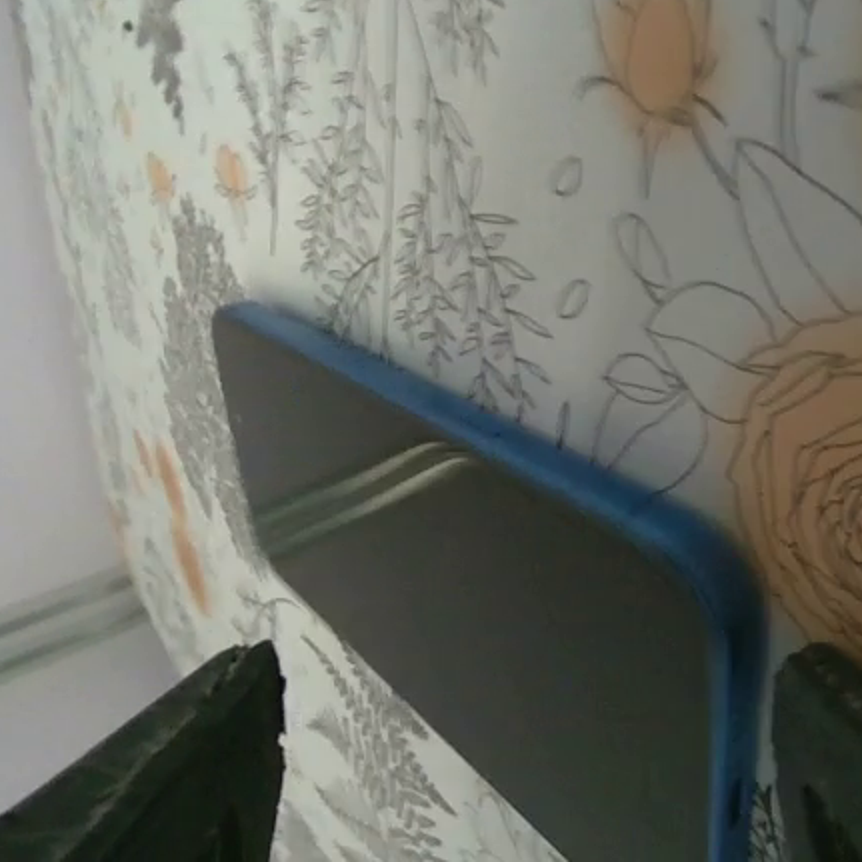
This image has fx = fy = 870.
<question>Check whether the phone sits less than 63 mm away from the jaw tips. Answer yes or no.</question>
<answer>Yes</answer>
